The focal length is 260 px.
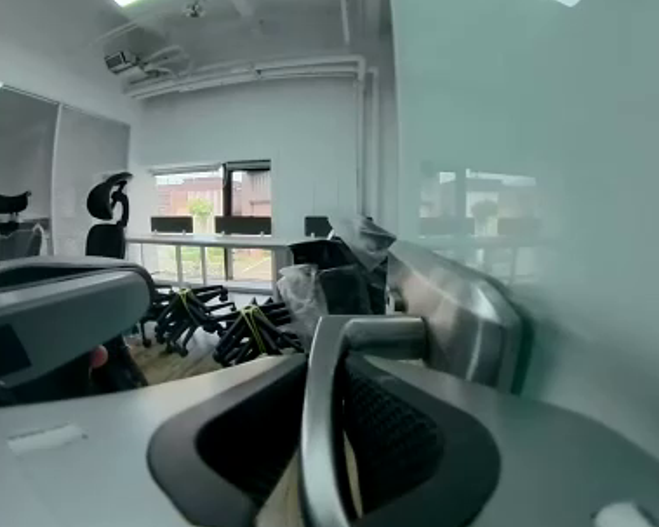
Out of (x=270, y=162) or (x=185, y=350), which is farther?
(x=270, y=162)

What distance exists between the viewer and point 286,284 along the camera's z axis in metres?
1.607

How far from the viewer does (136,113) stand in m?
3.196

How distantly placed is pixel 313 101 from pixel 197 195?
2.205 meters

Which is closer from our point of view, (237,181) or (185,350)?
(185,350)

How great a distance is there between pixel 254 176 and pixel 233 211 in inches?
23.24

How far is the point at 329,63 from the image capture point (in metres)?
2.647

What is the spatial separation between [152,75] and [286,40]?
6.837 ft

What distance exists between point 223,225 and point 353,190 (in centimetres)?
187.3

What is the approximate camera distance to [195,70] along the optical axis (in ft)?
9.120

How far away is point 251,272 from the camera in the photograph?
3.735m

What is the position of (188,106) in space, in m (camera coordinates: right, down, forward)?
(-2.147, -2.291, 3.250)

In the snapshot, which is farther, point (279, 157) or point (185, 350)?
point (279, 157)

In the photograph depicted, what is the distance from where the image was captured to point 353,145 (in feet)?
10.181

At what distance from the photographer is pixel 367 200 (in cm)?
320.0

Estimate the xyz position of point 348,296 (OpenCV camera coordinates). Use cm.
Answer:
(10.9, 19.1, 150.5)

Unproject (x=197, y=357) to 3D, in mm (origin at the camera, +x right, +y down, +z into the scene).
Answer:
(-1136, 831, 2120)

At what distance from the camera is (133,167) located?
3.397 meters

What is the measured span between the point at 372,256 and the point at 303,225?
2.245m

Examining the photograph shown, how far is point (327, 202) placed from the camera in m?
3.296

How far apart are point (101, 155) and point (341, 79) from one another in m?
3.540
